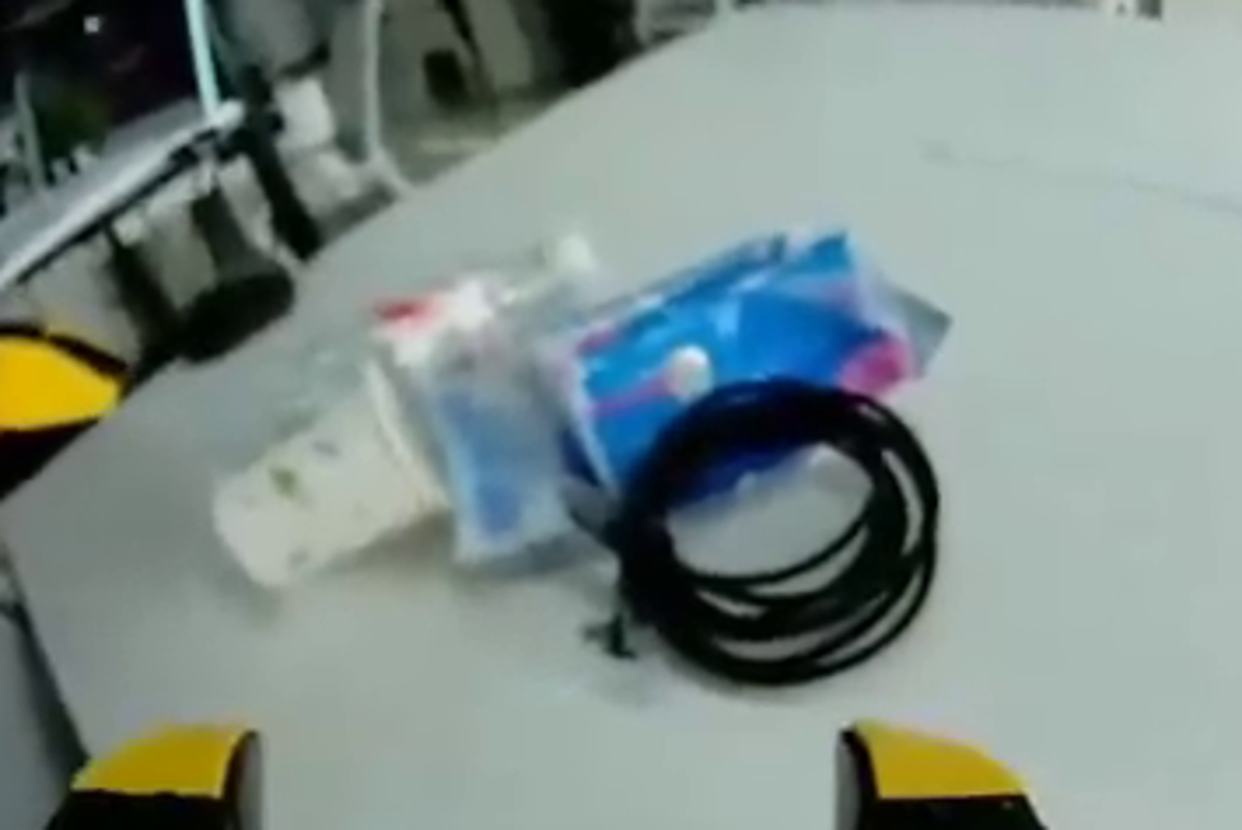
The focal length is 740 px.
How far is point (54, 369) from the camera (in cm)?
20.8
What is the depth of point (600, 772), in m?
0.190
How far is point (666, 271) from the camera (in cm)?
40.1
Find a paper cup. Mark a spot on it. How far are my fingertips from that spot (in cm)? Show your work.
Where the fingertips would meet: at (583, 708), depth ~ 12.8 cm
Paper cup: at (344, 485), depth ~ 26.1 cm
Forward = object depth - fingertip depth = 26.1 - 12.8 = 13.3 cm
Right of the fingertips ~ -7.5 cm
Down from the fingertips ~ -2.7 cm
Total distance = sqrt(forward**2 + right**2 + down**2) = sqrt(13.3**2 + (-7.5)**2 + (-2.7)**2) = 15.5 cm
